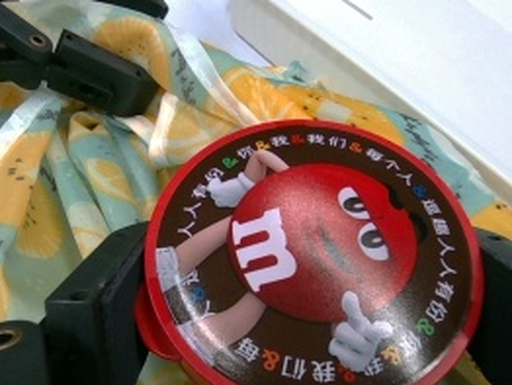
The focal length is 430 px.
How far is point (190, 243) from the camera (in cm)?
8.6
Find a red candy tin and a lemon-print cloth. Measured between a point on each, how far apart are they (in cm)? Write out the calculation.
Red candy tin: at (309, 307), depth ≈ 8.0 cm
Lemon-print cloth: at (2, 174), depth ≈ 12.5 cm
Difference across the image ≈ 9.2 cm
Depth difference = 12.5 - 8.0 = 4.5 cm
Straight-line distance = sqrt(difference across the image^2 + depth difference^2) = sqrt(9.2^2 + 4.5^2) = 10.2 cm
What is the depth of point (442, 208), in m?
0.09
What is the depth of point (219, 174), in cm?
9.3
